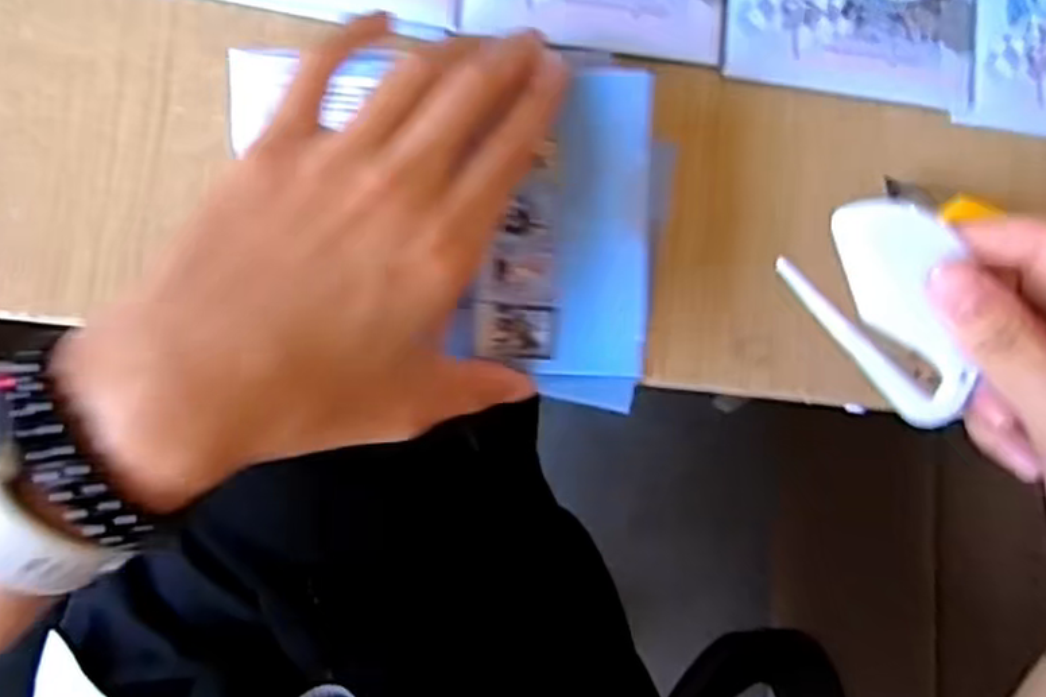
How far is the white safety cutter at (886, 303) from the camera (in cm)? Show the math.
Opposite edges: (831, 212), (978, 384)
Actual size across the view ≈ 7.0 cm
Size in the image = √((978 − 831)² + (384 − 212)²) = 226 px
Focal length ≈ 900 px
Depth = focal length × actual size / size in the image = 900 × 7.0 / 226 = 27.9 cm
